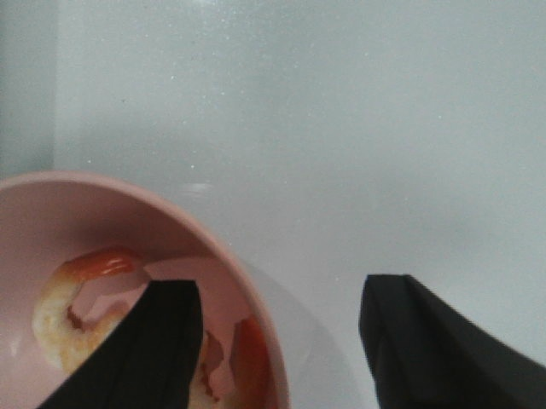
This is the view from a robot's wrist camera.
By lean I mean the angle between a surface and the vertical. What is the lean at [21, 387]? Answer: About 60°.
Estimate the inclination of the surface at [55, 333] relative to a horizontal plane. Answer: About 16°.
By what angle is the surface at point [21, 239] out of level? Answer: About 58°.
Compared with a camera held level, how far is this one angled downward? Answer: About 83°.
